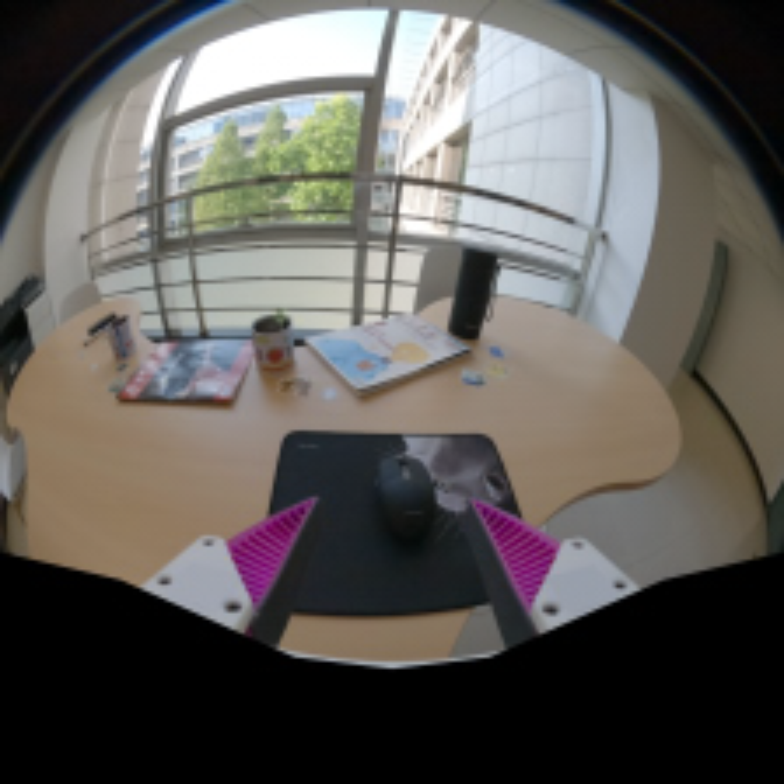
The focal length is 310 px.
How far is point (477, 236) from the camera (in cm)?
166.3
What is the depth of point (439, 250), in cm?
127.5
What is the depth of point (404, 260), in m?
1.714
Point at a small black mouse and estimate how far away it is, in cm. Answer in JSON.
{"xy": [404, 484], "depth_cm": 31.3}
